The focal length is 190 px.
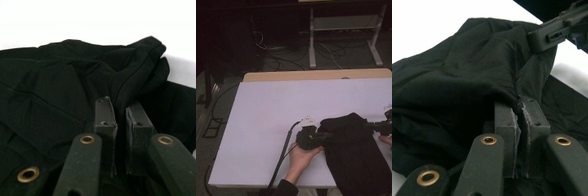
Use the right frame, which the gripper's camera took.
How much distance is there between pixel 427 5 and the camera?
0.267 meters

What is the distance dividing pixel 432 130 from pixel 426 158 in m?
0.018

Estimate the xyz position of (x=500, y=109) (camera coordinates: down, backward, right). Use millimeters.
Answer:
(6, -98, 6)

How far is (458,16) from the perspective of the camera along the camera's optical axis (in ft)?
0.918

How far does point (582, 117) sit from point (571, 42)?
234 millimetres

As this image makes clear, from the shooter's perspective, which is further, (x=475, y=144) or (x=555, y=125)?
(x=555, y=125)

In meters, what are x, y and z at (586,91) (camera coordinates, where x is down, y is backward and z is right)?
(-0.009, -0.280, 0.147)

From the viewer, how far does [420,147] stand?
122 millimetres

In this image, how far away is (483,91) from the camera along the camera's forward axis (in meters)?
0.111

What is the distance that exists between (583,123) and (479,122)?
0.151m

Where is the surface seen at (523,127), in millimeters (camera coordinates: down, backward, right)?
(14, -89, 16)

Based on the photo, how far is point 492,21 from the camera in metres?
0.216

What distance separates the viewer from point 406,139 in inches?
4.78

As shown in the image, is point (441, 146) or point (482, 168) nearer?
point (482, 168)

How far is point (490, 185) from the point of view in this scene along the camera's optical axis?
51mm

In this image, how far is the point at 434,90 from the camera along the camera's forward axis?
0.115 meters

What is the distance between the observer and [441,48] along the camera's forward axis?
0.192 meters

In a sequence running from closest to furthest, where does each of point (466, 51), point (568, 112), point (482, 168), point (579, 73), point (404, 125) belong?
point (482, 168) → point (404, 125) → point (466, 51) → point (568, 112) → point (579, 73)

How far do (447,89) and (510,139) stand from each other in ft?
0.170

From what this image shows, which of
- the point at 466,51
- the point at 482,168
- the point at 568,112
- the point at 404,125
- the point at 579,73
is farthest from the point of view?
the point at 579,73

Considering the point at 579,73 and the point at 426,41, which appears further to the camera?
the point at 579,73

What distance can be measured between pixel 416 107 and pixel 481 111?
0.145 feet

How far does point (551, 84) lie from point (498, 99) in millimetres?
158
